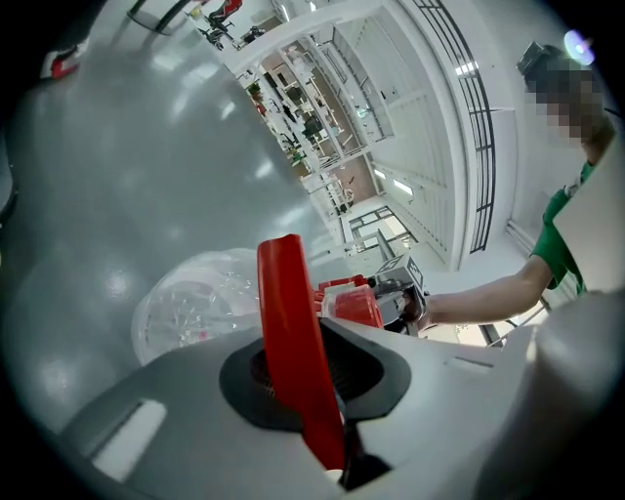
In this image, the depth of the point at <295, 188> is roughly 179 cm.
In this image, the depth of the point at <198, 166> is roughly 56 cm.
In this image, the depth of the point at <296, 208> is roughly 157 cm.
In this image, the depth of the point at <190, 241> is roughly 45 cm.
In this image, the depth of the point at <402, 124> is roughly 263 cm.
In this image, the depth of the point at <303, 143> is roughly 184 cm.
